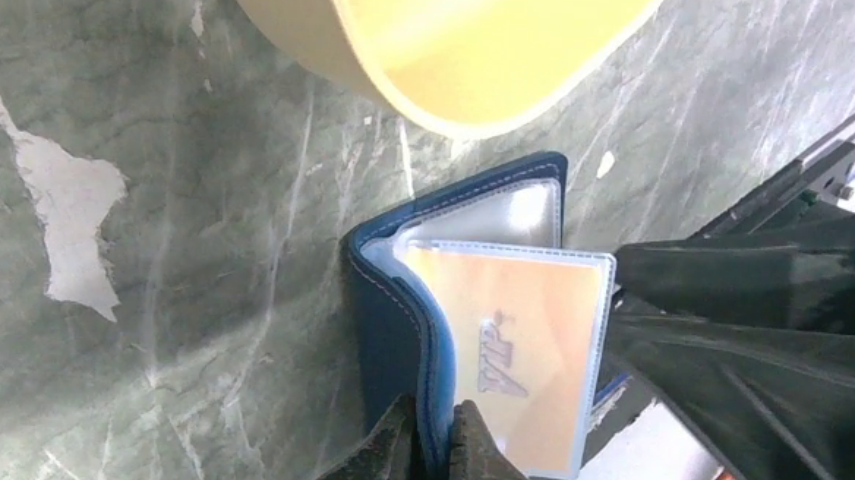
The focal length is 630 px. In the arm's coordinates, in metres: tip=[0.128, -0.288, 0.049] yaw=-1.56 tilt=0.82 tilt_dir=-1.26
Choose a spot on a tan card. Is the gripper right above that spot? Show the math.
Tan card: pixel (521, 296)
Where the gripper would land: (327, 324)
Error right in the image ≈ 0.039 m
Error up in the image ≈ 0.008 m
Image right, in the arm's axes = (cos(yaw), sin(yaw)) = (cos(-1.56), sin(-1.56)) = (0.011, -1.000)
Image up, in the arm's axes = (-sin(yaw), cos(yaw)) = (1.000, 0.011)
Move = error right × image right + error up × image up = 0.039 × (0.011, -1.000) + 0.008 × (1.000, 0.011) = (0.008, -0.039) m
New position = tip + move = (0.128, -0.288) + (0.008, -0.039) = (0.136, -0.327) m
Distance to move = √(0.008² + (-0.039)²) = 0.040 m
Lined up (within 0.02 m)? 0.040 ≥ 0.02, so no
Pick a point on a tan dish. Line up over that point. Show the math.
Tan dish: pixel (466, 50)
Where the gripper would land: (327, 324)
Error right in the image ≈ 0.029 m
Error up in the image ≈ 0.071 m
Image right, in the arm's axes = (cos(yaw), sin(yaw)) = (cos(-1.56), sin(-1.56)) = (0.011, -1.000)
Image up, in the arm's axes = (-sin(yaw), cos(yaw)) = (1.000, 0.011)
Move = error right × image right + error up × image up = 0.029 × (0.011, -1.000) + 0.071 × (1.000, 0.011) = (0.071, -0.028) m
New position = tip + move = (0.128, -0.288) + (0.071, -0.028) = (0.199, -0.316) m
Distance to move = √(0.071² + (-0.028)²) = 0.076 m
Lined up before the move (within 0.02 m)? 0.076 ≥ 0.02, so no
